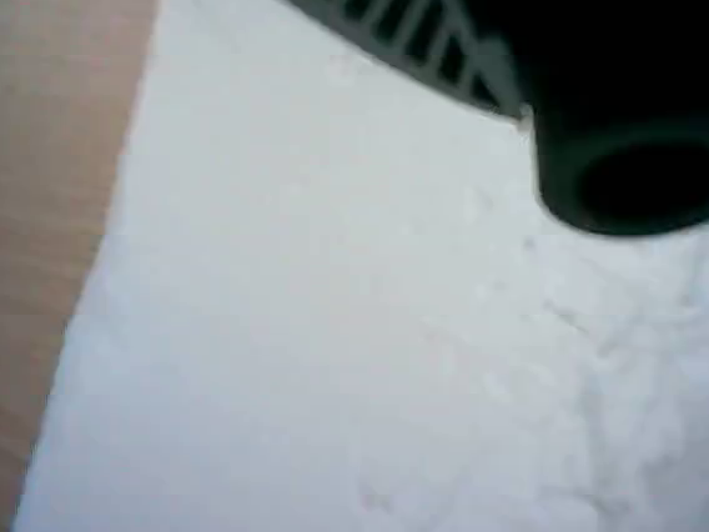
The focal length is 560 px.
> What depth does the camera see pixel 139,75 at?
202 millimeters
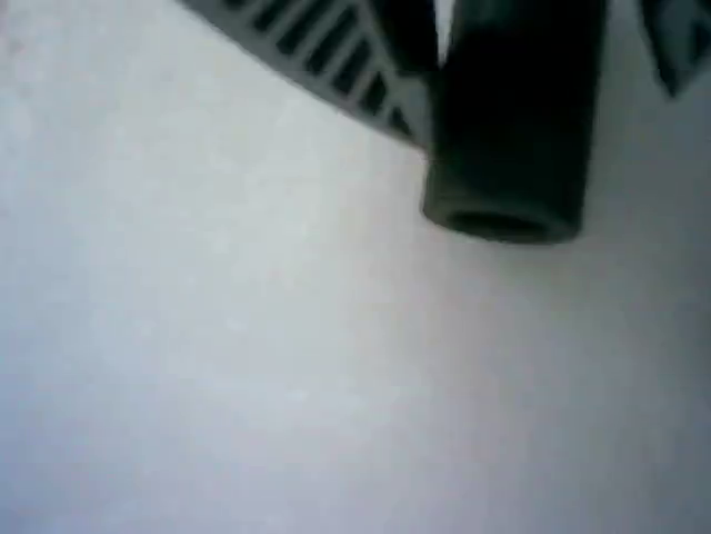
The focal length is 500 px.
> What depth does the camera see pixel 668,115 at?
144 millimeters
